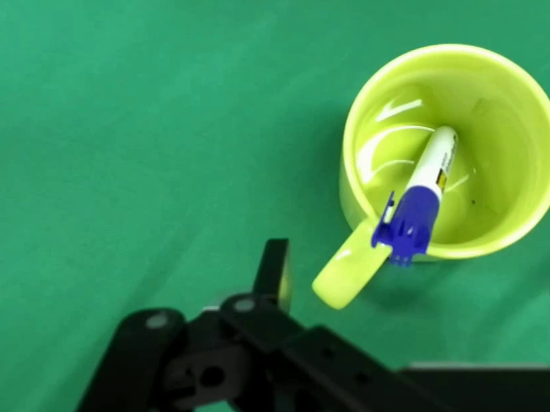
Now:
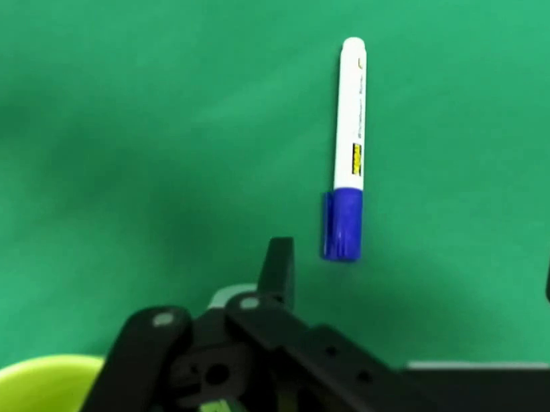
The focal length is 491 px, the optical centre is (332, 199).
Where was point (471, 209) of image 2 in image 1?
out of view
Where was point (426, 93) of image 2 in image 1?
out of view
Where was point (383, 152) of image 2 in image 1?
out of view
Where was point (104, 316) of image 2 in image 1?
[342, 84]
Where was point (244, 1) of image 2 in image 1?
out of view
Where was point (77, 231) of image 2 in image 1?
[291, 26]
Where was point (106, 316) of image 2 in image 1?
[343, 83]
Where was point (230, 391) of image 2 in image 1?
on the gripper
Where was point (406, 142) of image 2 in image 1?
out of view
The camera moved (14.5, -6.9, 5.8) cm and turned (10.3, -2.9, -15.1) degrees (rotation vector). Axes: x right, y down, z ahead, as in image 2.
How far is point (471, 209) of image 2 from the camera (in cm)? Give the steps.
Same point in image 1: out of view, so can't triangulate
Estimated depth: about 27.2 cm
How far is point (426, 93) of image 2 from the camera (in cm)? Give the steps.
Same point in image 1: out of view, so can't triangulate
Estimated depth: about 29.5 cm
